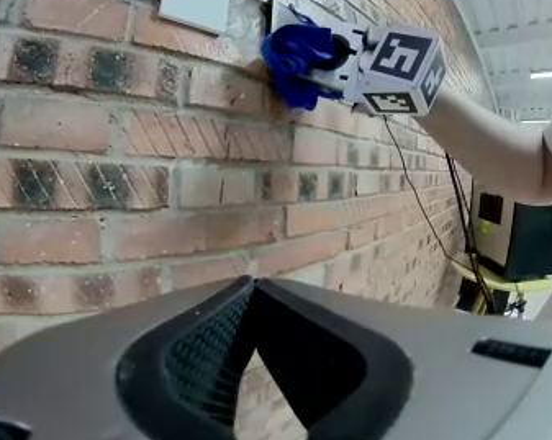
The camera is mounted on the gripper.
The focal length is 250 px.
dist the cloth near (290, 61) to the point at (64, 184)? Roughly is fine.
29 cm
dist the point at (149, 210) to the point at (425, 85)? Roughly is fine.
32 cm
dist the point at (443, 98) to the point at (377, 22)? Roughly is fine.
43 cm
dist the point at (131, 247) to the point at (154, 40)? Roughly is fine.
24 cm
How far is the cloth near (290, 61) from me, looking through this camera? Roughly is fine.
25 cm
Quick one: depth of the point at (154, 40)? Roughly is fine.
21 cm
